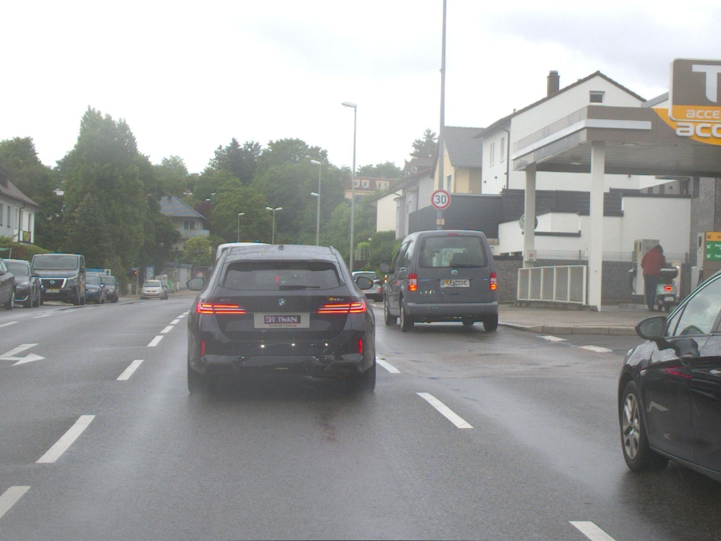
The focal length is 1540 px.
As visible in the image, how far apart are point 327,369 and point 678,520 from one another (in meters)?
6.03

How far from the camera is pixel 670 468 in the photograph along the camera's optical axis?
969 cm

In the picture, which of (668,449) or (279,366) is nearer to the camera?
(668,449)

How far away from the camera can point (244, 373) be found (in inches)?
565

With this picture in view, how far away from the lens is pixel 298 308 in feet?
46.9

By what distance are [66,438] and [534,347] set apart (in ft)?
39.6

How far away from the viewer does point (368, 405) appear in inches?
565

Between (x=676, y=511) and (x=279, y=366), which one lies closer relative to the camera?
(x=676, y=511)

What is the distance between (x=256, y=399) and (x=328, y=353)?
2.64 ft

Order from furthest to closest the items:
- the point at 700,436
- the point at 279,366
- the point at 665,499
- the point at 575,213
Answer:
the point at 575,213 > the point at 279,366 > the point at 665,499 > the point at 700,436

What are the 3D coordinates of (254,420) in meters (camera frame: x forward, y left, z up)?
(14.03, 0.96, -1.35)

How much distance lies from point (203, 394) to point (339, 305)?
1506 mm

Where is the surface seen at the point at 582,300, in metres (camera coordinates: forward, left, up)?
(41.73, -6.00, -0.81)

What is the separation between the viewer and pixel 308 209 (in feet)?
47.0

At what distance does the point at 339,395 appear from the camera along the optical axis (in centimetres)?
1444

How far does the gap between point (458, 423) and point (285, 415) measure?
72.2 inches

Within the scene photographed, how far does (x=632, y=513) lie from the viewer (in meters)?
8.88

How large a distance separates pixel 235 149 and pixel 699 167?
121 ft

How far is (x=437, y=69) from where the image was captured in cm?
4521

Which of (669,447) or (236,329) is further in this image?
(236,329)

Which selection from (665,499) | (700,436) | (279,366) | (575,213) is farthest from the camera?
(575,213)

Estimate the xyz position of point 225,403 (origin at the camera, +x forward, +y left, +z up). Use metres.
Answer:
(14.60, 1.28, -1.25)

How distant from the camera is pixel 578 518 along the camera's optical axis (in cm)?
863
